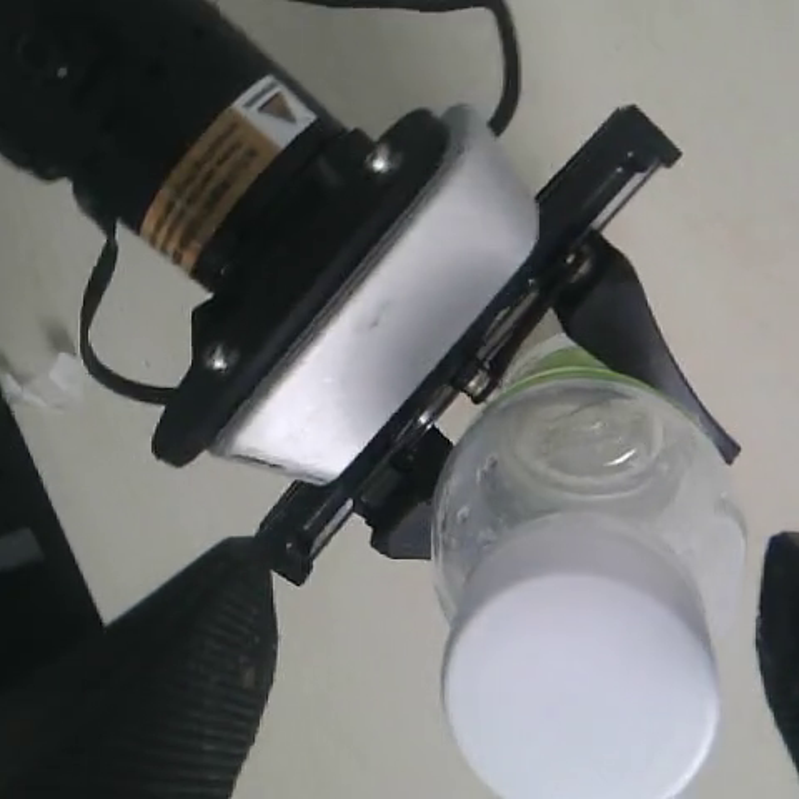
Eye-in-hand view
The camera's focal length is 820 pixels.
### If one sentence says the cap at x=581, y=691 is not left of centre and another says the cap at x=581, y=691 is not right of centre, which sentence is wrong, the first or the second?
The second.

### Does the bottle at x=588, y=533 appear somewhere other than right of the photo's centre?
No.

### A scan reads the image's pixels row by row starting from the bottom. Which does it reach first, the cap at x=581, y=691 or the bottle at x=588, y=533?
The cap.

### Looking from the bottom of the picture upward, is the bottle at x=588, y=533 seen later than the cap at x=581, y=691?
Yes.

